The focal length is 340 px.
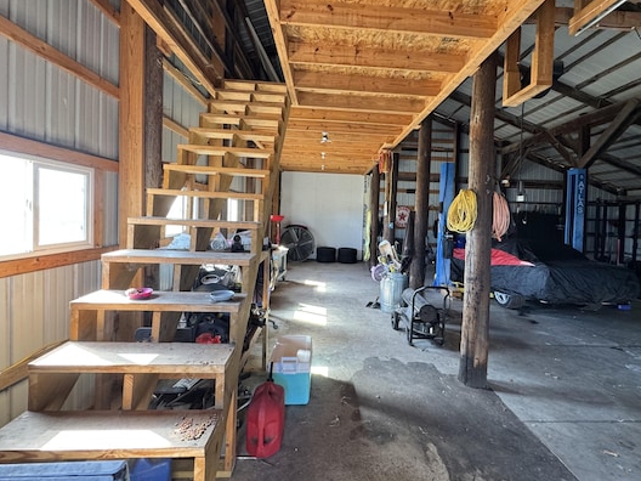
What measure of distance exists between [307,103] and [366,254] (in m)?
8.18

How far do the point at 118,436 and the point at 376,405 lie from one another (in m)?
2.09

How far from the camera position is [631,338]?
4.73 metres

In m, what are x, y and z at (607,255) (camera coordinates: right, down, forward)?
(9.33, 0.48, 10.63)

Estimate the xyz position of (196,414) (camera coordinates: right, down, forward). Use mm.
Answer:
(-529, 744, 1565)

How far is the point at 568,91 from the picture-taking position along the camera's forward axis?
6369 millimetres

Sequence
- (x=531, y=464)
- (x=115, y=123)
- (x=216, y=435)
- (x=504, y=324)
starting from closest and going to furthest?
(x=216, y=435)
(x=531, y=464)
(x=115, y=123)
(x=504, y=324)

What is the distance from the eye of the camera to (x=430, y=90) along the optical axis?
3409mm

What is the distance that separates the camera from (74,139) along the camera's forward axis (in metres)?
2.30

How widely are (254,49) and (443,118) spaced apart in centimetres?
709

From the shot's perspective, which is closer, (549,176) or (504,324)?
(504,324)

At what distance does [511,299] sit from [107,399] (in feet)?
19.8

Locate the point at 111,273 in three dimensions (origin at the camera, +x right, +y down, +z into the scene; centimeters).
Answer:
(-120, 19, 209)

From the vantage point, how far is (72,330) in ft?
6.03

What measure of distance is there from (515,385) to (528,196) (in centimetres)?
1012

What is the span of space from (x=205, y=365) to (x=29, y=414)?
0.71 metres

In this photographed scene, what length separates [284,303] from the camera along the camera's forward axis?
6196 millimetres

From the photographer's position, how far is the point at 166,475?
6.10 feet

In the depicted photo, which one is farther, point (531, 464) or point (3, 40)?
point (531, 464)

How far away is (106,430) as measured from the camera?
4.69ft

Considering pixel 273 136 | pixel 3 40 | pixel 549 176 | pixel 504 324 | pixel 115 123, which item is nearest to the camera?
pixel 3 40

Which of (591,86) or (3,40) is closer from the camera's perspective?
(3,40)

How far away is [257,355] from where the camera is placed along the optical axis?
154 inches
